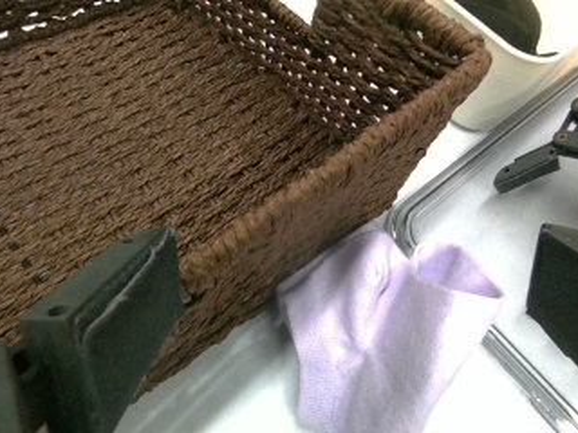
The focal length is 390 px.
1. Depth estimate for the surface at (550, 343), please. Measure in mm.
Around 217 mm
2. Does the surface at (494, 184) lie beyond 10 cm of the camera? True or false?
True
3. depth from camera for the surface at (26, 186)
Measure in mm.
Around 233 mm
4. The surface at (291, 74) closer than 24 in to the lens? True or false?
True
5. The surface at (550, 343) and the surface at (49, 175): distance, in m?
Around 0.308 m
